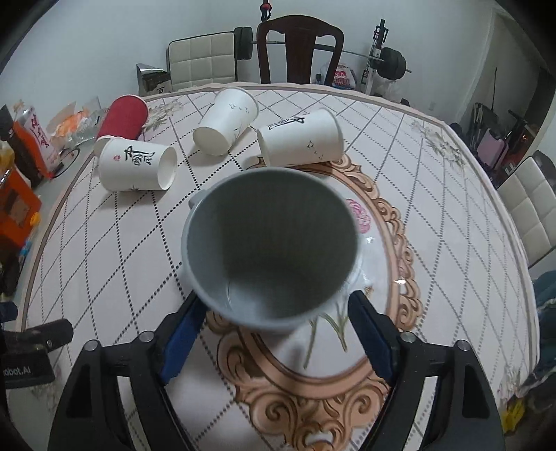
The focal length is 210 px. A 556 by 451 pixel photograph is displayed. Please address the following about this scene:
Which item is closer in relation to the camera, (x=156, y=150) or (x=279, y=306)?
(x=279, y=306)

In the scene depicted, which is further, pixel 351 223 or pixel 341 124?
pixel 341 124

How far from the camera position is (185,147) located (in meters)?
0.28

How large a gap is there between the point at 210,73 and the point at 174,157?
1056 millimetres

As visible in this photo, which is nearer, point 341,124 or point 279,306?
point 279,306

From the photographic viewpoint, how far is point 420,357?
5.4cm

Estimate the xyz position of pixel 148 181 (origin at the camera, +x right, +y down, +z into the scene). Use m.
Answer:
(-0.141, -0.060, 0.202)

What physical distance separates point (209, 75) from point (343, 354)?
130.3 centimetres

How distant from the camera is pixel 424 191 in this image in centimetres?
25.4

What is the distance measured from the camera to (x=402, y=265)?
0.19 m

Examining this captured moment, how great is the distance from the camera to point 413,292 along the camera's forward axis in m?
0.18

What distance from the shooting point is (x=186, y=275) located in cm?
18.2

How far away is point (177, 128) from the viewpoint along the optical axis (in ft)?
1.01

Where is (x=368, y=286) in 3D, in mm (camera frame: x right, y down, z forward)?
(85, 47, 182)

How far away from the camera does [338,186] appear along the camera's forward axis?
0.24 meters

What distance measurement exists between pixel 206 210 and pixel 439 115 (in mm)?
3106

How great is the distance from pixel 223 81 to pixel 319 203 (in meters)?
1.21

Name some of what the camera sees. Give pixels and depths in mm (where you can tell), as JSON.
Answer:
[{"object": "red paper cup", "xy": [122, 118], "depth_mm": 239}, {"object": "grey handled cup", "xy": [271, 246], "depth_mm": 150}, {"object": "white chair", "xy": [532, 205]}]
